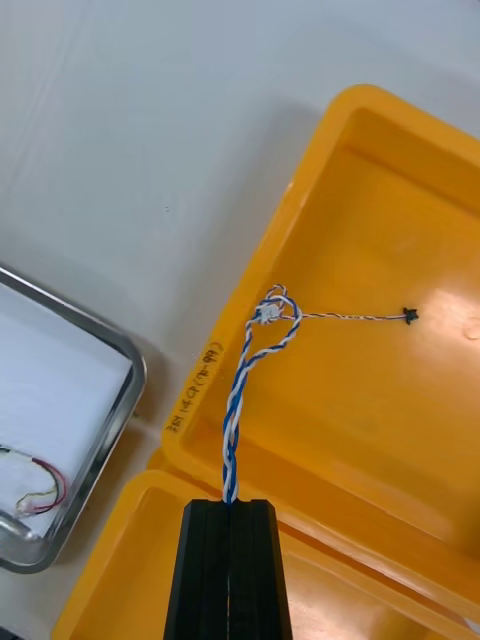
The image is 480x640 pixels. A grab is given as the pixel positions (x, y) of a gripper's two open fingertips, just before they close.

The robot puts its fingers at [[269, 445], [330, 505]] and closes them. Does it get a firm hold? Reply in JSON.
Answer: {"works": false, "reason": "misses"}

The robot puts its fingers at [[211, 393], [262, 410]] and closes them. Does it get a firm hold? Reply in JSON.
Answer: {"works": true}

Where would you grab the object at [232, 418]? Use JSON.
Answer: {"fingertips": [[218, 388], [258, 399]]}

